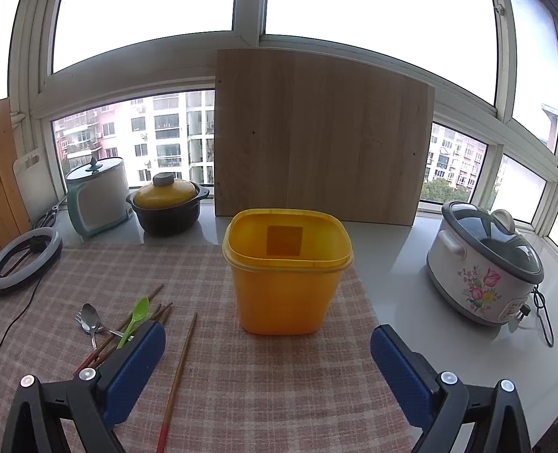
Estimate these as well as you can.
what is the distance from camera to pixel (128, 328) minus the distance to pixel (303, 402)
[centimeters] 4.0 cm.
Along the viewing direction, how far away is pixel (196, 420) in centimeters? 20.3 cm.
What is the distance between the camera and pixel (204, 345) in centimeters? 29.7 cm.
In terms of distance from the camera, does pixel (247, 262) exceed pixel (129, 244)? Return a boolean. False
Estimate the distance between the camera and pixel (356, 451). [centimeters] 17.7 cm.
